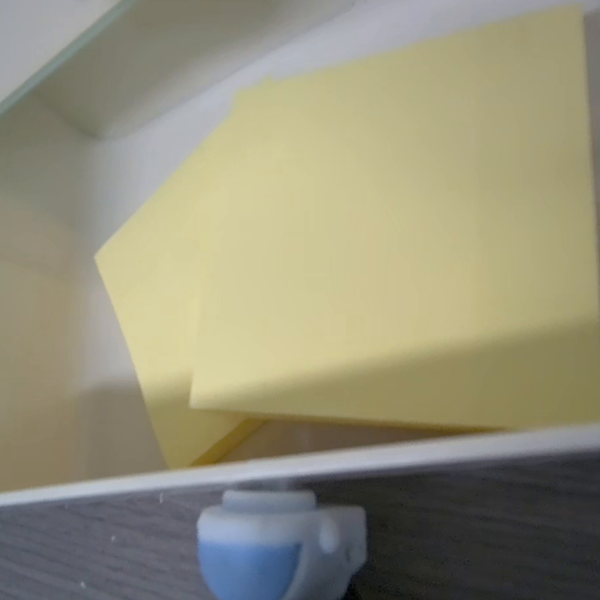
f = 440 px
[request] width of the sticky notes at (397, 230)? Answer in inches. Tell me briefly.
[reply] roughly 2.7 inches
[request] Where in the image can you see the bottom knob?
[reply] (260, 556)
